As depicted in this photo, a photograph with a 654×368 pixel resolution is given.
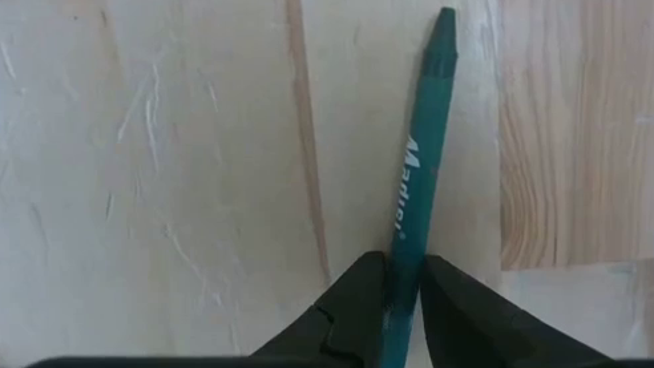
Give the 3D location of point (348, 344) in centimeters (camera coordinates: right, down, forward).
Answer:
(0.3, 2.3, 6.1)

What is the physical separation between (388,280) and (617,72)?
6.4cm

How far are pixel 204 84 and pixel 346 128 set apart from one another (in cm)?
3.0

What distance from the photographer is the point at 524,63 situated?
0.08 metres

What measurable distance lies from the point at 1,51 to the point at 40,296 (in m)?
0.05

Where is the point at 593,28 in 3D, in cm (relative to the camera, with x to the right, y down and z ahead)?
(5.3, -3.1, 8.2)

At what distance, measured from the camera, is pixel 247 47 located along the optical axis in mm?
87

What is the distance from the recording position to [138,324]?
101 mm

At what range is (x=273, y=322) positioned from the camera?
100 millimetres

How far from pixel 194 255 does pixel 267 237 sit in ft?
0.06

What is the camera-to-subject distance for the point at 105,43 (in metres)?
0.09

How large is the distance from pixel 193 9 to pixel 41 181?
48mm

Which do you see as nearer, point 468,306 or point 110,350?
point 468,306

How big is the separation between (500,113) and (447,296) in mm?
39

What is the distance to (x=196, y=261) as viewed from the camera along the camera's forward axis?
0.319ft

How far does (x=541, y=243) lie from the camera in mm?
92

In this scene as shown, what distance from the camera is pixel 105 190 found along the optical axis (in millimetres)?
95

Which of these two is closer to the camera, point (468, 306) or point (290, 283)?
point (468, 306)

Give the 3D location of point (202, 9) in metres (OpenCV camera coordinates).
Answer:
(-0.024, -0.034, 0.086)

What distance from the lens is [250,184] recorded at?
9.3cm
